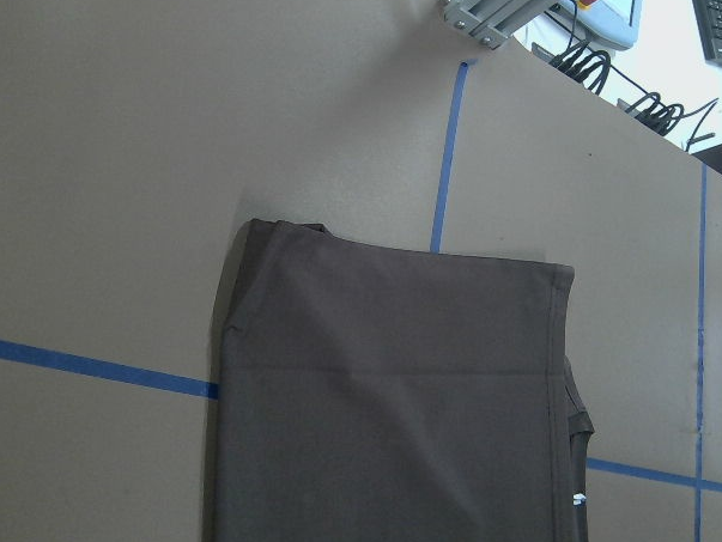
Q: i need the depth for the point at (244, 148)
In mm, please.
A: 411 mm
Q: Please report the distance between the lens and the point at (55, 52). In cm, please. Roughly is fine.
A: 36 cm
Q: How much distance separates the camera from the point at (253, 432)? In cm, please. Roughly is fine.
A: 38 cm
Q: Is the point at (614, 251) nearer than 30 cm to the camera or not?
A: no
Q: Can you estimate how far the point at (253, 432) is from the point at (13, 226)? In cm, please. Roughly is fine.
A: 20 cm
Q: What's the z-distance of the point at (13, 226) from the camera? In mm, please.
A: 329 mm
